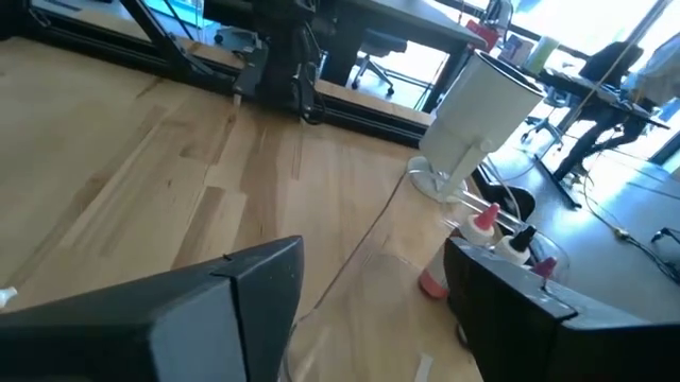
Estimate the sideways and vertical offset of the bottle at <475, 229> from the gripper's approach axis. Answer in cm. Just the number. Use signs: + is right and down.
+10.8, +8.8
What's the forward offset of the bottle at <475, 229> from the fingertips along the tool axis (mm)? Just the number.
189
